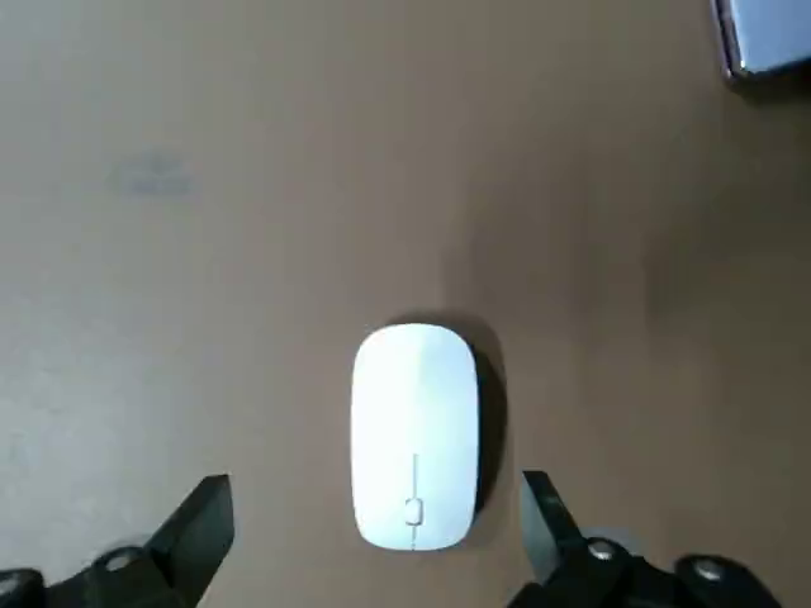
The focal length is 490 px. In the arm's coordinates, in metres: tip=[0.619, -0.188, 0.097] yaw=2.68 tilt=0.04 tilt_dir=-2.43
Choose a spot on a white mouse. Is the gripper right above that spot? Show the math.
White mouse: at (415, 386)
Going straight down, the gripper lands at: (386, 414)
Offset right in the image ≈ 0.013 m
Offset up in the image ≈ 0.012 m
Image right, in the arm's axes = (cos(yaw), sin(yaw)) = (cos(2.68), sin(2.68)) = (-0.895, 0.445)
Image up, in the arm's axes = (-sin(yaw), cos(yaw)) = (-0.445, -0.895)
Move = offset right × image right + offset up × image up = 0.013 × (-0.895, 0.445) + 0.012 × (-0.445, -0.895) = (-0.017, -0.005) m
Goal = tip + move = (0.619, -0.188) + (-0.017, -0.005) = (0.602, -0.193) m
Length of the move = √((-0.017)² + (-0.005)²) = 0.018 m
Lined up (within 0.02 m)? 0.018 < 0.02, so yes
